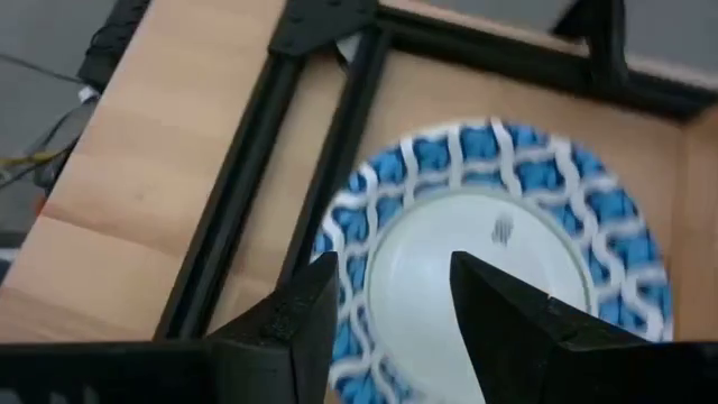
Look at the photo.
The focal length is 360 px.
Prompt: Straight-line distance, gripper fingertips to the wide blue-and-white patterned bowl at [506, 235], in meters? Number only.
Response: 0.144

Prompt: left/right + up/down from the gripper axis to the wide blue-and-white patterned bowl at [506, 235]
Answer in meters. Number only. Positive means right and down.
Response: (0.080, 0.040)

